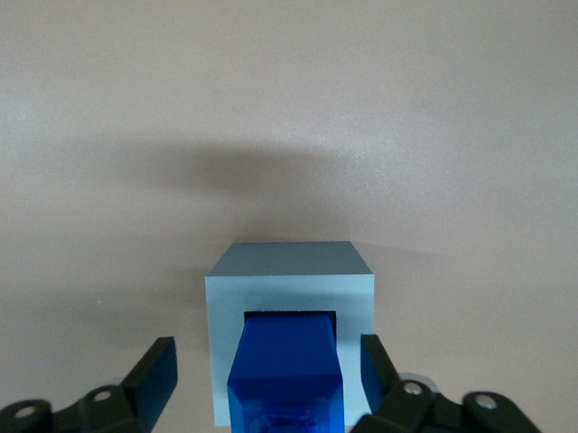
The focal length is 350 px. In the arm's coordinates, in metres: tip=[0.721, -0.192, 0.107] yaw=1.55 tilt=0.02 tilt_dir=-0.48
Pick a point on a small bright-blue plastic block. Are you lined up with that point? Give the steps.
Small bright-blue plastic block: at (287, 374)
Where the gripper would land: (271, 336)
Offset right in the image ≈ 0.008 m
Offset up in the image ≈ -0.004 m
Image right, in the arm's axes = (cos(yaw), sin(yaw)) = (cos(1.55), sin(1.55)) = (0.021, 1.000)
Image up, in the arm's axes = (-sin(yaw), cos(yaw)) = (-1.000, 0.021)
Move = offset right × image right + offset up × image up = 0.008 × (0.021, 1.000) + (-0.004) × (-1.000, 0.021) = (0.004, 0.008) m
Goal = tip + move = (0.721, -0.192) + (0.004, 0.008) = (0.725, -0.184) m
Distance to move = √(0.004² + 0.008²) = 0.009 m
Lined up (within 0.02 m)? 0.009 < 0.02, so yes
